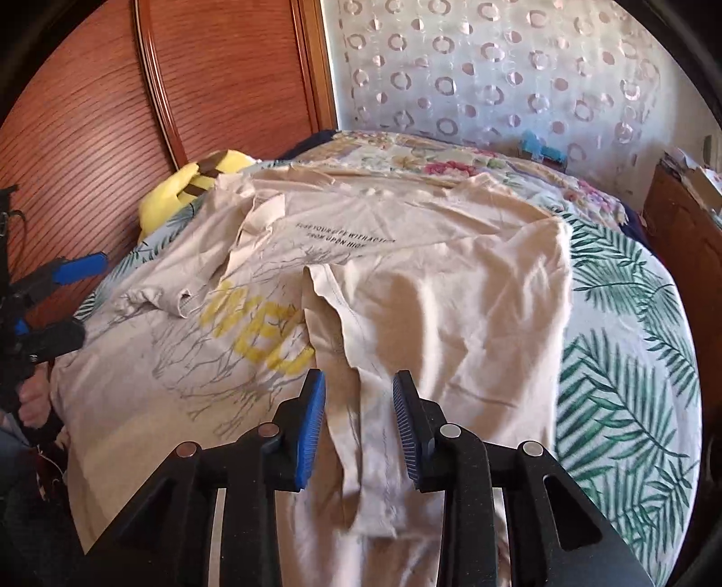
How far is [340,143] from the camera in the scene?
1.102m

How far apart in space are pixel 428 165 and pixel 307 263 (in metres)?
0.967

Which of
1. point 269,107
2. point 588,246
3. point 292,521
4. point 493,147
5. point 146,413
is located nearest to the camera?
point 292,521

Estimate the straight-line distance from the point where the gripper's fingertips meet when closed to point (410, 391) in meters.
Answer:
0.033

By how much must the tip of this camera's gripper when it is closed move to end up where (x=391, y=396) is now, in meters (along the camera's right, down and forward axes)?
(0.016, 0.012, 0.022)

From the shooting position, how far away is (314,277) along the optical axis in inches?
8.39

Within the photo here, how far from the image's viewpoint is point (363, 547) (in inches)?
3.83

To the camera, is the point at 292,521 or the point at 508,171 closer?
the point at 292,521

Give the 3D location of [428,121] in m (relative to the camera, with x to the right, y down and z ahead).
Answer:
(0.482, -1.330, 1.660)

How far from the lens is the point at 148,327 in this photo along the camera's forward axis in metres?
0.210

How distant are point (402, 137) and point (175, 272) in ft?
4.323

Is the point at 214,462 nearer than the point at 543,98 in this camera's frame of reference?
Yes

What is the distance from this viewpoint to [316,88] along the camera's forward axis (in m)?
1.016

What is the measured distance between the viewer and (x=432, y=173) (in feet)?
3.076

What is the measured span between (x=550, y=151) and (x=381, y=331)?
189.6 centimetres

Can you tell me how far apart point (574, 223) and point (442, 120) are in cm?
184.3

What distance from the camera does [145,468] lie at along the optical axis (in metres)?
0.125

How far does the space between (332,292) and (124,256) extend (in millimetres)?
814

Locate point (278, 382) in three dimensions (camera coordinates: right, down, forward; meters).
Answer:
(-0.050, 0.045, 0.165)

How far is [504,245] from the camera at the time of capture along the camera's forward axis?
222 mm

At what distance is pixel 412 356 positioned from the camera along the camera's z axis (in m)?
0.168

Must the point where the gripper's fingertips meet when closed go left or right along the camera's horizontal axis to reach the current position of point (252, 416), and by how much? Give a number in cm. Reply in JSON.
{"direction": "left", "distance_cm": 6.4}

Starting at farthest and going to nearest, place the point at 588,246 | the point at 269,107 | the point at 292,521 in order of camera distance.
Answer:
the point at 269,107, the point at 588,246, the point at 292,521

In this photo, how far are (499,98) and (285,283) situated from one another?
6.411 feet

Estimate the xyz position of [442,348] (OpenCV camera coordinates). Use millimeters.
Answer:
(51, 24, 169)

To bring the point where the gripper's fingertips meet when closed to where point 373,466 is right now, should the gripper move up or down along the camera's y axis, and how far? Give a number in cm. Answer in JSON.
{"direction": "down", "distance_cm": 4.1}
